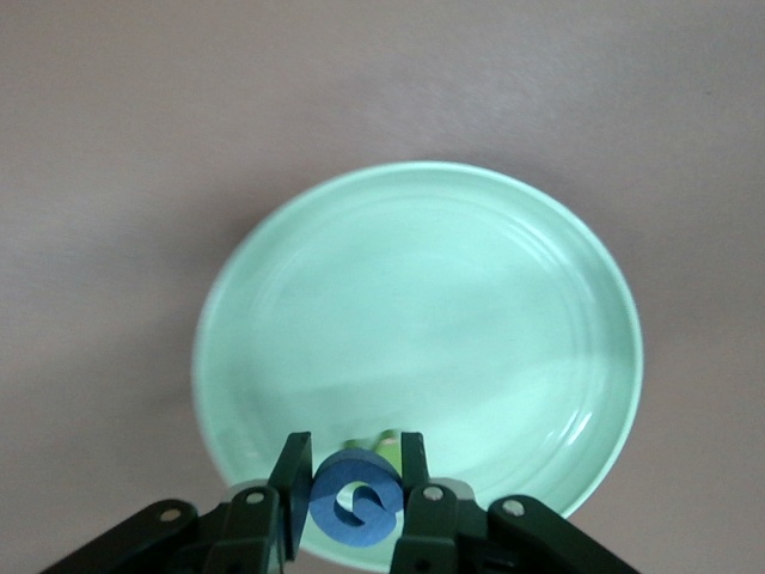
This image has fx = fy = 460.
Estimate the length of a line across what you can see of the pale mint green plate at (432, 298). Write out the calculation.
Actual span ≈ 18.9 cm
Edge pixels: (204, 309), (641, 352)
Span in the image = √((641 - 204)² + (352 - 309)²) = 439 px
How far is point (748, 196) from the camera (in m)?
0.212
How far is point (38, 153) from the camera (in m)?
0.204
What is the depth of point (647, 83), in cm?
20.0
